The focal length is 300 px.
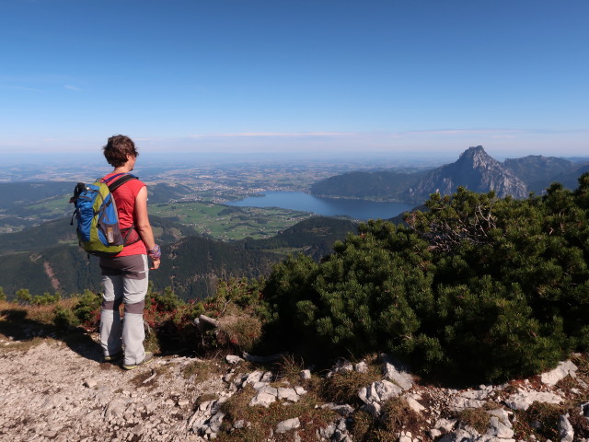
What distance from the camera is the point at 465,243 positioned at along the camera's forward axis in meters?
6.20

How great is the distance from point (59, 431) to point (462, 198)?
9288 millimetres

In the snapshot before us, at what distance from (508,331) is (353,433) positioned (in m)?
2.53

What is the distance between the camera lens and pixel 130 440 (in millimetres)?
4070

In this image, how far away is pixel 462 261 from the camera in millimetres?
5688

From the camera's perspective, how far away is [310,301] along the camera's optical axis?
6.02 meters

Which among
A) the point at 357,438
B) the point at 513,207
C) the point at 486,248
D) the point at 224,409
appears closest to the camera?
the point at 357,438

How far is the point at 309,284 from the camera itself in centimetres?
704

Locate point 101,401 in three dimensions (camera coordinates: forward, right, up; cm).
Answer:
(482, -309, -290)

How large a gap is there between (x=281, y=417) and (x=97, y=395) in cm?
318

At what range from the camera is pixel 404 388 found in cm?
437

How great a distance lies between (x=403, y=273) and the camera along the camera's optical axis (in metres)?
5.83

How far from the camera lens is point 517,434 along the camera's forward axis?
3.43 meters

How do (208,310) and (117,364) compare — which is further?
(208,310)

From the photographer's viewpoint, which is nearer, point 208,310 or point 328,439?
point 328,439

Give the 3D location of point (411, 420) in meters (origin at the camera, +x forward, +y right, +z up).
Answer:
(3.75, 1.47, -2.49)

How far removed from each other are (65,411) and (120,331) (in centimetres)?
159

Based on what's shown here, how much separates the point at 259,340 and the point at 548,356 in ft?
16.2

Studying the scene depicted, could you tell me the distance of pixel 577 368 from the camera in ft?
14.4

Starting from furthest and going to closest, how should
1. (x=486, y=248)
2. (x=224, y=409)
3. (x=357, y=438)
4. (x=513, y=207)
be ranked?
(x=513, y=207)
(x=486, y=248)
(x=224, y=409)
(x=357, y=438)

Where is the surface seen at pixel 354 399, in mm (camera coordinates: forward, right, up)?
(4293, 862, -2545)

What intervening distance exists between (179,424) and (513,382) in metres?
4.80

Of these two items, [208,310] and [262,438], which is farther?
[208,310]
